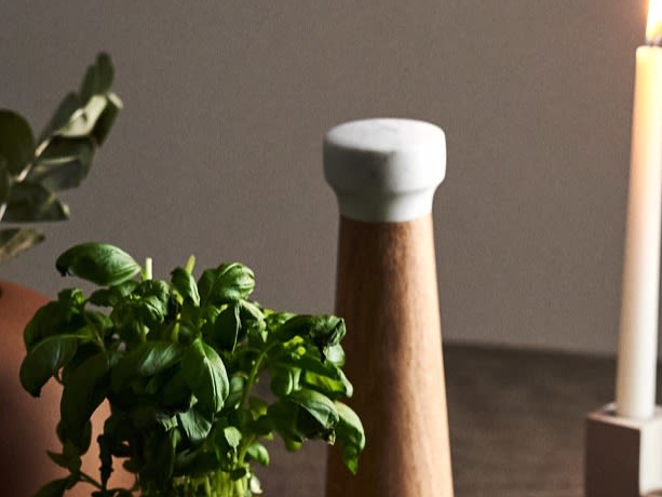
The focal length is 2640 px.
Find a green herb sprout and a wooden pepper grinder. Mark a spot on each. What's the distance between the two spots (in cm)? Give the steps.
Green herb sprout: pixel (180, 397), depth ≈ 110.6 cm
Wooden pepper grinder: pixel (392, 399), depth ≈ 129.6 cm
Difference in the image plane ≈ 8.2 cm
Depth difference = 129.6 - 110.6 = 19.0 cm
Distance = sqrt(difference in the image plane^2 + depth difference^2) = sqrt(8.2^2 + 19.0^2) = 20.7 cm
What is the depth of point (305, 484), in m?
1.526
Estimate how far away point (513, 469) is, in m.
1.590
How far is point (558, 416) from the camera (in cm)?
168.4
